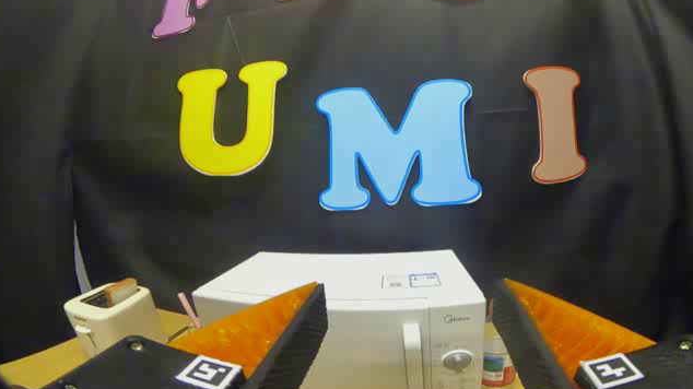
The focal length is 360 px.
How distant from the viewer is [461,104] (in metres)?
0.726

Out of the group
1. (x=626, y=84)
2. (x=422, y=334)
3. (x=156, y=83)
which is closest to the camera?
(x=422, y=334)

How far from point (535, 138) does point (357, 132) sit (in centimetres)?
39.6

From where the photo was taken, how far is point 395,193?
2.505ft

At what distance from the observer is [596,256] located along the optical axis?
68.5 cm

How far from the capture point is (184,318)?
85.2 centimetres

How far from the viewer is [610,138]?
65.3cm

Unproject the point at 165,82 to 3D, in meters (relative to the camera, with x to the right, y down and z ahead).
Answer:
(-0.513, -0.322, 0.854)

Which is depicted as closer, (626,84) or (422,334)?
(422,334)

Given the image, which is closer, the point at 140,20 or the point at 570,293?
the point at 570,293

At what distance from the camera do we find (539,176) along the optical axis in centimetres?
70.3

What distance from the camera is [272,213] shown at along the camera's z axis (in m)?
0.817

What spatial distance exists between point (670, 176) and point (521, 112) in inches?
16.10

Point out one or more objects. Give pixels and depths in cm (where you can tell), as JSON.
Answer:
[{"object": "white toaster", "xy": [110, 314]}, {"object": "small bottle", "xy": [497, 373], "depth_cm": 41.7}, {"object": "white microwave", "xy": [362, 332], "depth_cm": 43.2}, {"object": "vertical handle", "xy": [413, 363], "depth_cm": 40.7}]

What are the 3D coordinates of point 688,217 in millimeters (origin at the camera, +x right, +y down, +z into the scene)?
(745, 101, 530)

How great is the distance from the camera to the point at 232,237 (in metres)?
0.836

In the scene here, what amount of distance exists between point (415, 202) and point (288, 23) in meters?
0.598

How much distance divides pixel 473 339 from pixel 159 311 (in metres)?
0.857
